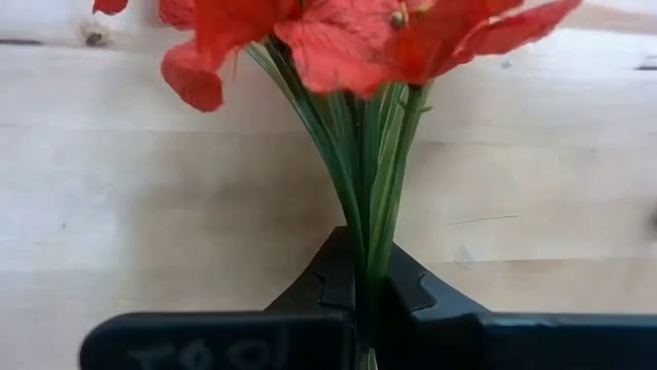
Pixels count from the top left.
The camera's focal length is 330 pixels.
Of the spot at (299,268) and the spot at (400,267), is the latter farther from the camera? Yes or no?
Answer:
No
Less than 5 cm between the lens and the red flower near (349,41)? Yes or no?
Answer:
No
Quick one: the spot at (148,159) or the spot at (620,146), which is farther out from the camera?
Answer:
the spot at (620,146)
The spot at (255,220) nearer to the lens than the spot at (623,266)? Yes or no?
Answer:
Yes
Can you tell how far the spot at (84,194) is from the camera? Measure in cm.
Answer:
Around 10.2 cm.
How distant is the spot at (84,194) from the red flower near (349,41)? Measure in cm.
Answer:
roughly 9.3 cm
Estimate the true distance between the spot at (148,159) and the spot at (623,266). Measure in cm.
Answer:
It's about 18.8 cm.
